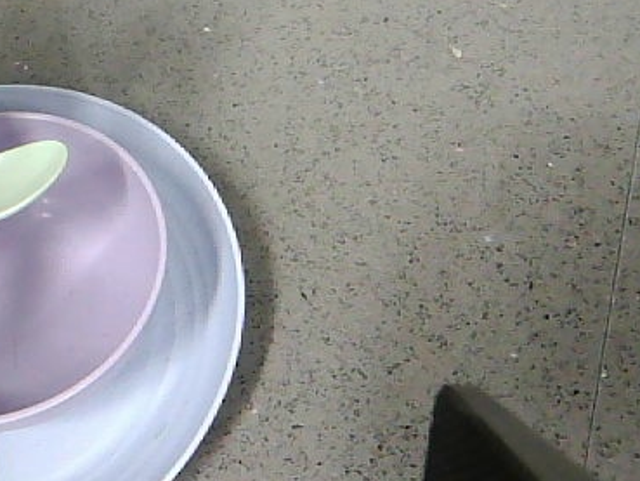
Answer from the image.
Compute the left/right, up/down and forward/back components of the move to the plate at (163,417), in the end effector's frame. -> left 17 mm, then down 118 mm, then forward 187 mm
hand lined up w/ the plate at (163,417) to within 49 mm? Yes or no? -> no
